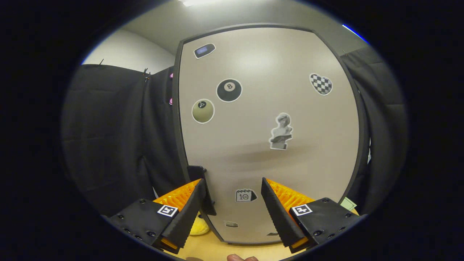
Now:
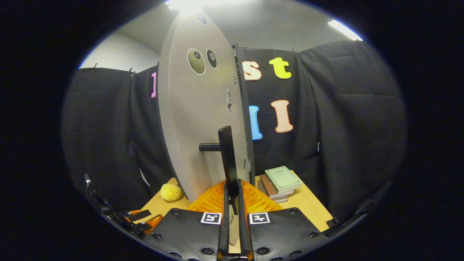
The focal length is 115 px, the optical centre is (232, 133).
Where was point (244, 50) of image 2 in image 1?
hidden
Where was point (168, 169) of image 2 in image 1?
hidden
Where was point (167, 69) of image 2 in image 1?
moved
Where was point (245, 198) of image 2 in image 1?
on the gripper
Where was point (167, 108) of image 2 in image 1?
moved
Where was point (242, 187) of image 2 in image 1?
on the gripper
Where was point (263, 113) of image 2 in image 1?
hidden
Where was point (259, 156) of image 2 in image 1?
hidden
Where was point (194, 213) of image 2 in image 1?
on the gripper
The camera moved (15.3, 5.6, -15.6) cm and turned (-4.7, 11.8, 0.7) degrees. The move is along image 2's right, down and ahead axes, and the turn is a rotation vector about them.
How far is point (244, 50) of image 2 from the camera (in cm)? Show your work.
In image 1: hidden, so can't triangulate
Estimated depth ≈ 75.1 cm
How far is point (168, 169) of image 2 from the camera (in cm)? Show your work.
In image 1: hidden, so can't triangulate
Estimated depth ≈ 83.5 cm
